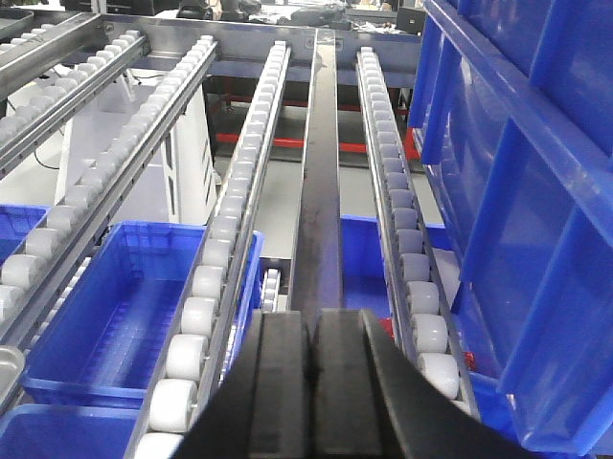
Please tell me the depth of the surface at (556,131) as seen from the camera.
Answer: approximately 23.7 cm
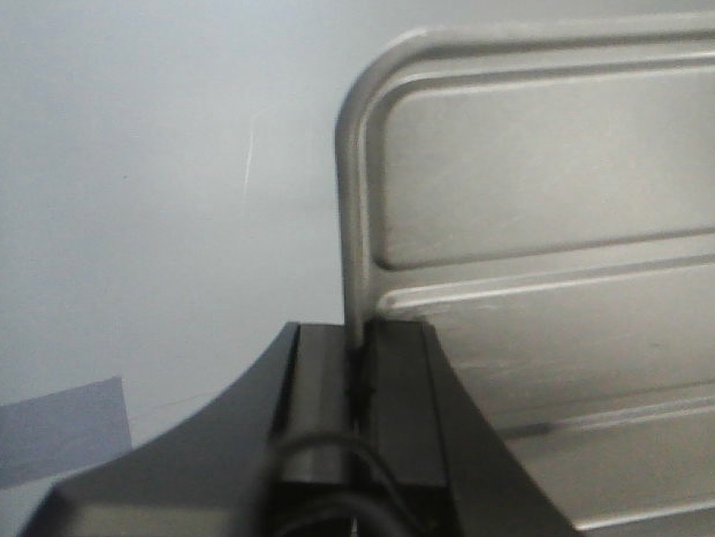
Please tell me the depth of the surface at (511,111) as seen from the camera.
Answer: approximately 11.2 cm
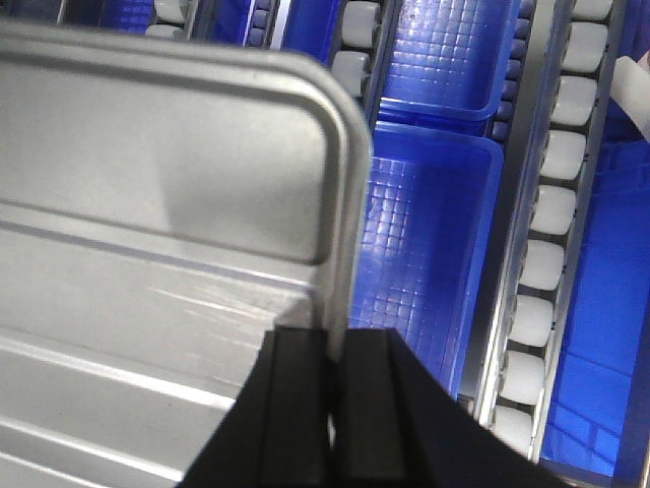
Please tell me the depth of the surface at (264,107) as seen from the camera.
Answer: approximately 13.5 cm
